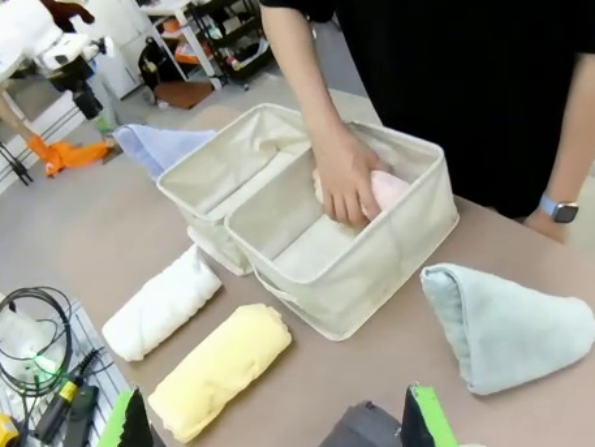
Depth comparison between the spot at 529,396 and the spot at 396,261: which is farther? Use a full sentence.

Of the spot at 529,396 and the spot at 396,261, the more distant from the viewpoint is the spot at 396,261.

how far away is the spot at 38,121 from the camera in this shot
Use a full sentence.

The z-distance from the camera to the spot at 38,121 is 384.6 centimetres.

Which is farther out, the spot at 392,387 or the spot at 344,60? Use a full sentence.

Looking at the spot at 392,387 and the spot at 344,60, the one further back is the spot at 344,60.

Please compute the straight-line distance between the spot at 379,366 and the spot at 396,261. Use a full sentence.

A straight line from the spot at 379,366 to the spot at 396,261 would be 14.4 centimetres long.

